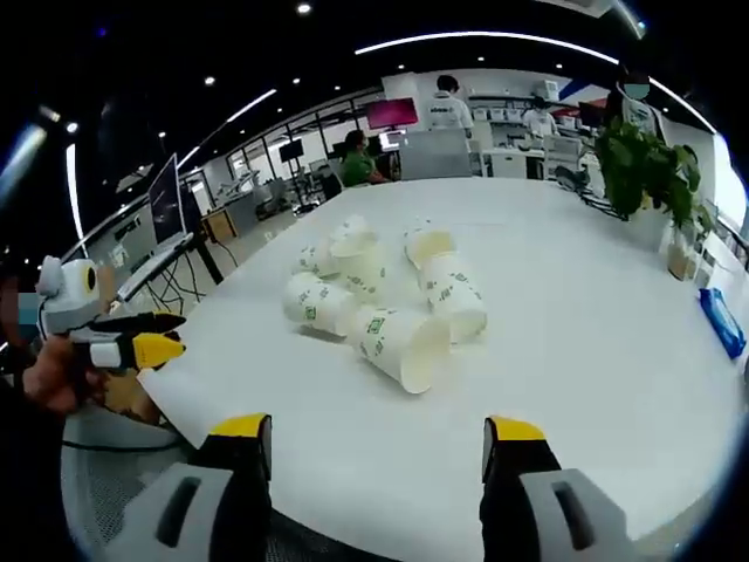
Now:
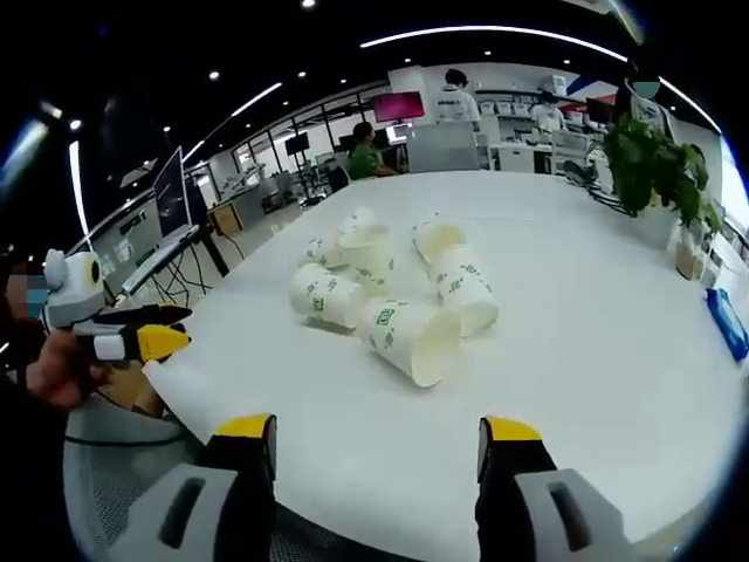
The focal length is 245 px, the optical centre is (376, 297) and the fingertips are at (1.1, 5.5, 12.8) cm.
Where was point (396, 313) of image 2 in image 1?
[386, 321]
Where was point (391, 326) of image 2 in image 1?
[381, 335]
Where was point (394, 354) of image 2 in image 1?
[385, 361]
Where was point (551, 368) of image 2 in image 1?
[541, 372]
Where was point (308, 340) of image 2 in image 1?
[300, 347]
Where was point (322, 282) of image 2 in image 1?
[314, 291]
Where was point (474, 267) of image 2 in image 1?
[464, 275]
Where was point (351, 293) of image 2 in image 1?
[342, 301]
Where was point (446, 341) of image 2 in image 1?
[436, 348]
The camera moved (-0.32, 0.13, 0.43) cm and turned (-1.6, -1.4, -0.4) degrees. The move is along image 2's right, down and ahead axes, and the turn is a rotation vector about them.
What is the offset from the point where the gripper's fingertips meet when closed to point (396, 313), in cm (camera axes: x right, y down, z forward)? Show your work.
Match in image 1: (386, 321)
Lens distortion: small
Without the rotation = (386, 321) rotated by (1.6, 1.4, 0.4) degrees = (392, 314)
Parallax in x = 392 - 396 = -4 px, too small to triangulate
Depth by eye ~ 22.3 cm
Right of the camera = (x - centre x) * depth / focal length = (396 - 376) * 22.3 / 245 = 1.8 cm
Down from the camera = (y - centre y) * depth / focal length = (313 - 297) * 22.3 / 245 = 1.5 cm
From the fingertips = (right, down, depth) - fingertips = (1.8, 1.5, 22.3) - (1.1, 5.5, 12.8) = (0.7, -4.0, 9.5) cm
Between the fingers? no
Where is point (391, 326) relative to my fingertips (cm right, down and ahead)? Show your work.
Match in image 1: (381, 335)
Lens distortion: small
Without the rotation = (381, 335) rotated by (1.6, 1.4, 0.4) degrees = (387, 328)
Parallax in x = 387 - 391 = -4 px, too small to triangulate
Depth by eye ~ 21.8 cm
Right of the camera = (x - centre x) * depth / focal length = (391 - 376) * 21.8 / 245 = 1.3 cm
Down from the camera = (y - centre y) * depth / focal length = (326 - 297) * 21.8 / 245 = 2.6 cm
From the fingertips = (right, down, depth) - fingertips = (1.3, 2.6, 21.8) - (1.1, 5.5, 12.8) = (0.2, -2.9, 9.0) cm
Between the fingers? no
